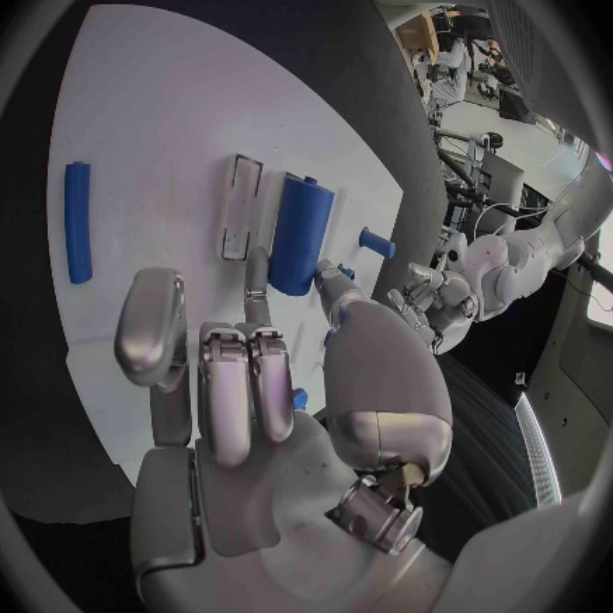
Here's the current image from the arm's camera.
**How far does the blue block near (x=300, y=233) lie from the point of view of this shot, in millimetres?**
Its depth is about 114 mm.

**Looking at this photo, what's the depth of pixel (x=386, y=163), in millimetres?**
Roughly 218 mm from the viewpoint.

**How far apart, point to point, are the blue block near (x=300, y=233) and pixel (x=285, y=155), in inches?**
That's roughly 2.3 in.

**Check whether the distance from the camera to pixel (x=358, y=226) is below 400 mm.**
yes

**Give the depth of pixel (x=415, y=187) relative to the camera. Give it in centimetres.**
It's about 31.1 cm away.

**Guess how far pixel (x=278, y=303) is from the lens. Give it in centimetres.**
Approximately 18.0 cm.

